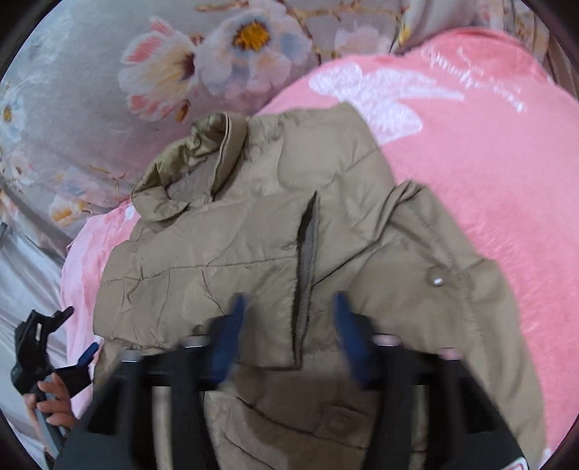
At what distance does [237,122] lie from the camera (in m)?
0.243

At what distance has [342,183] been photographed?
0.553ft

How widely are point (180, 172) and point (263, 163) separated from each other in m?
0.211

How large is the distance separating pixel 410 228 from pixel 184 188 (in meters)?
0.344

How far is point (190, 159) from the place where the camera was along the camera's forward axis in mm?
337

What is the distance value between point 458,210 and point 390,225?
0.068 meters

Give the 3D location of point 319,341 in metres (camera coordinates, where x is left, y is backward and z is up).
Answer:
(-0.016, -0.117, -0.056)

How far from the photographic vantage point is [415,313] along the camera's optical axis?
0.100m

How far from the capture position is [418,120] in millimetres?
204

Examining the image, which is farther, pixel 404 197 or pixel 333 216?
pixel 333 216

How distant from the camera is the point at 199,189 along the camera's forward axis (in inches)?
12.27

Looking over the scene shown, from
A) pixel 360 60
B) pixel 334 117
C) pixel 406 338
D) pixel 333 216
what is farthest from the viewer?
pixel 360 60

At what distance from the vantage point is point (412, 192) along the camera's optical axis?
141 mm

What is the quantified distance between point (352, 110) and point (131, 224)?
0.513 metres

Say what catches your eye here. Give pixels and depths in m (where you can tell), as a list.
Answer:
- jacket (253, 235)
- pink blanket (489, 163)
- snap button (437, 280): 0.105 m

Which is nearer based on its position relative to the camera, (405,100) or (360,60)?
(405,100)

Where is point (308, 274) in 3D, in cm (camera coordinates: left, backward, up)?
(-1.1, -14.0, -2.0)

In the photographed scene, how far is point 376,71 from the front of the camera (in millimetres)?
298
